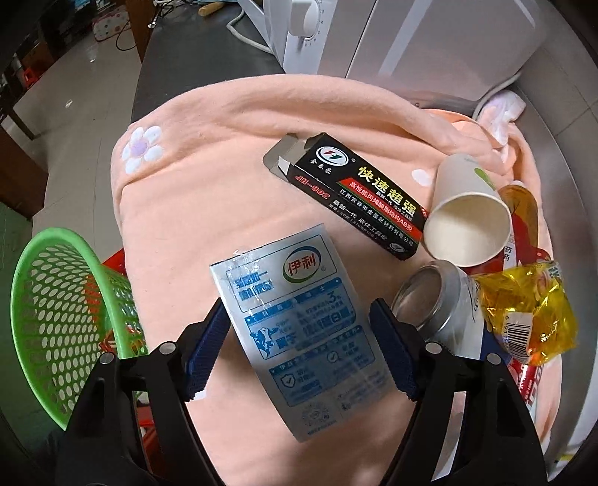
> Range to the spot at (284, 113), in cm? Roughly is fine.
Somewhere near 16 centimetres.
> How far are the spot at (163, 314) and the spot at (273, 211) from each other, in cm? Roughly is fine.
11 centimetres or so.
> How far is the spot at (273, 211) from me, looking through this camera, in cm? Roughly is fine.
Depth: 16 centimetres.
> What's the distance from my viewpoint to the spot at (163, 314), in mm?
It's about 130 millimetres away.
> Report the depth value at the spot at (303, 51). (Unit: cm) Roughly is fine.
14 centimetres from the camera.
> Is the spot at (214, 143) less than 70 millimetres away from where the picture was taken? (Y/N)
N.
